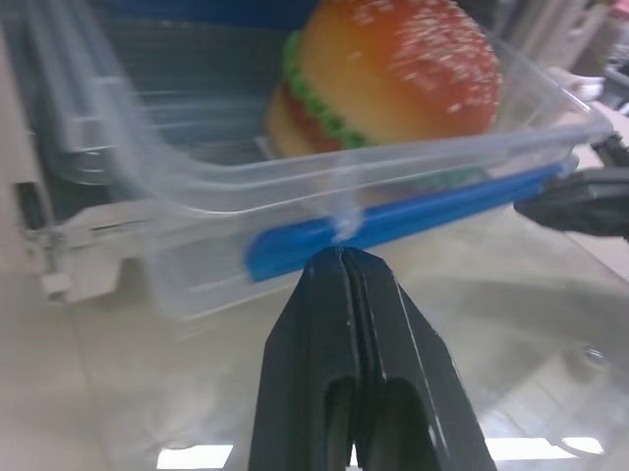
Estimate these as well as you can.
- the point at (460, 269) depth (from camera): 238 mm
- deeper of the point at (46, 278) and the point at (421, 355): the point at (46, 278)
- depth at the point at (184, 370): 149 mm
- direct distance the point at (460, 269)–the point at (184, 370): 169 mm
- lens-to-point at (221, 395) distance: 147 mm
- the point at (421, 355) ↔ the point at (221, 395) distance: 108 mm
